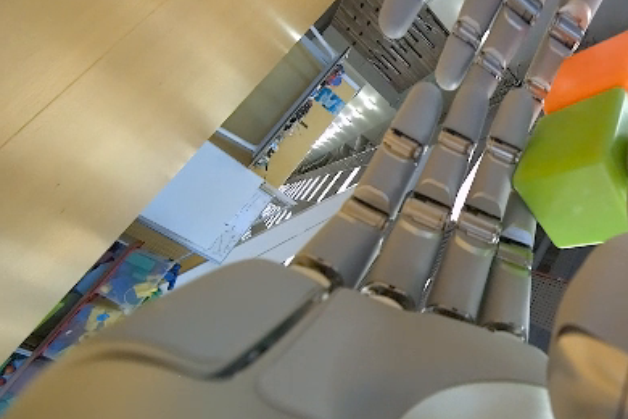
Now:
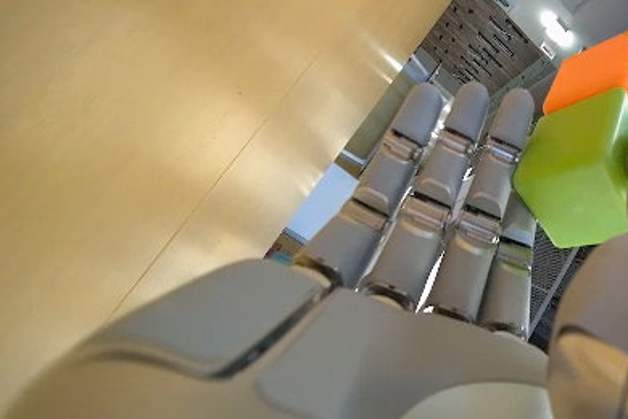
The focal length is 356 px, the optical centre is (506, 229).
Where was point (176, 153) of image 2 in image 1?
out of view
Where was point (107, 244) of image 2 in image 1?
out of view
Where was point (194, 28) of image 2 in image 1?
out of view
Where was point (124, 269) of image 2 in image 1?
out of view
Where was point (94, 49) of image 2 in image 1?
out of view
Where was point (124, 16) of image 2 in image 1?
out of view
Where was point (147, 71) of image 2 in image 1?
out of view
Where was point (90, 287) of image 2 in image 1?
out of view
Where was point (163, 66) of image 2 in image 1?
out of view
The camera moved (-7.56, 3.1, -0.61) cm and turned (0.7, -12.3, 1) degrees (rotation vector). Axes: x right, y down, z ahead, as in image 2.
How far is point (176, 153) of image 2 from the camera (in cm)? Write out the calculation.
Match in image 1: out of view, so can't triangulate
Depth by eye: about 31.4 cm
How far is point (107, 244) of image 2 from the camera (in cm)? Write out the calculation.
Match in image 1: out of view, so can't triangulate
Depth by eye: about 30.4 cm
